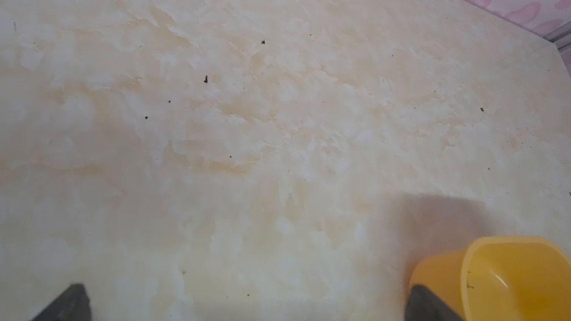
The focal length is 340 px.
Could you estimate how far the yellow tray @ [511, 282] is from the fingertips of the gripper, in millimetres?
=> 377 mm
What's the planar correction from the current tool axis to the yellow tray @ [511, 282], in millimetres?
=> right: 271 mm, then down: 205 mm
